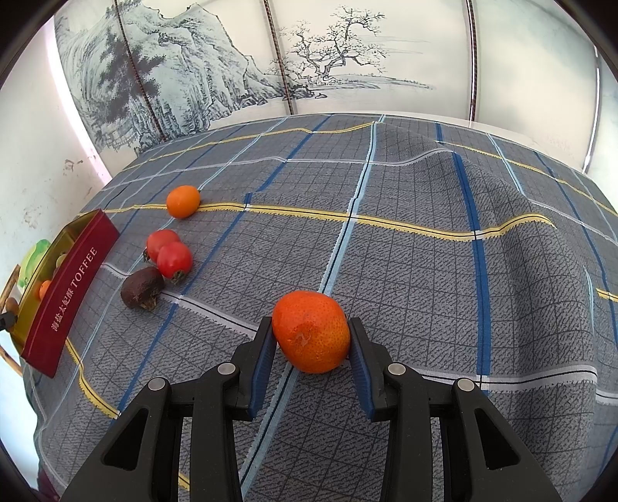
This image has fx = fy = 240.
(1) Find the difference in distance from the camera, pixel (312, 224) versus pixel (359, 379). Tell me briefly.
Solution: 0.108 metres, approximately.
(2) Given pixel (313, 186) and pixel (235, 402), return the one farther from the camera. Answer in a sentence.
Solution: Pixel (313, 186) is the farther one.
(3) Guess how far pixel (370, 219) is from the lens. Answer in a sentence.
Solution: It's about 0.185 metres away.
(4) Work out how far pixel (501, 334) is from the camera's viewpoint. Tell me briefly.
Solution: Looks like 0.101 metres.
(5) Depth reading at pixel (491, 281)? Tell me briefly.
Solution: Somewhere near 0.124 metres.
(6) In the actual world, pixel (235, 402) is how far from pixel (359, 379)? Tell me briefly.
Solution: Roughly 0.048 metres in a straight line.
